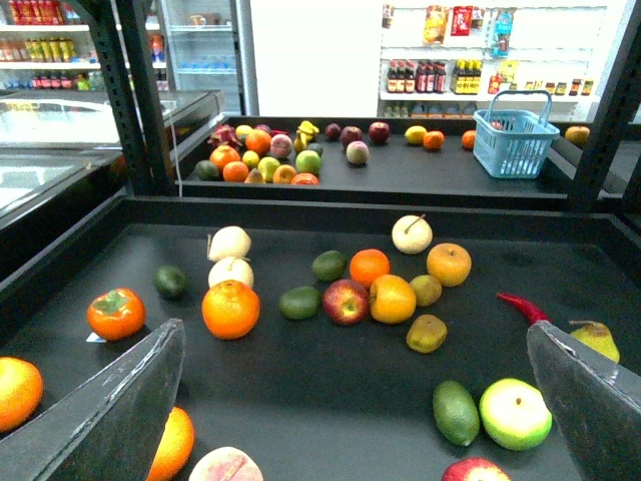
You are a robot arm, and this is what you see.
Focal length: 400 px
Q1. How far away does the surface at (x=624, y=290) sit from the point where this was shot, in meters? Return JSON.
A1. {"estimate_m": 0.782}

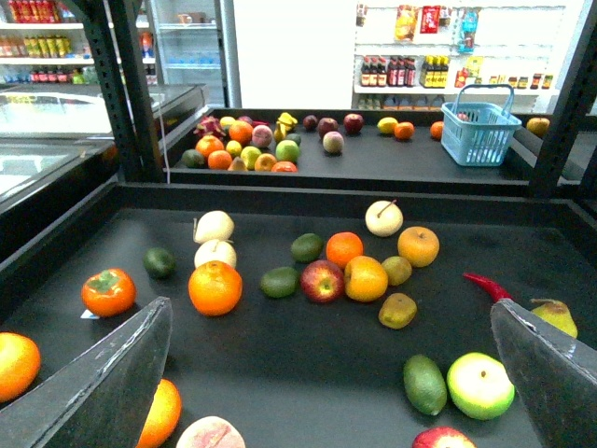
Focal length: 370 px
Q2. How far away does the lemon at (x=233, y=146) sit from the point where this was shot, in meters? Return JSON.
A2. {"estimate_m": 1.448}

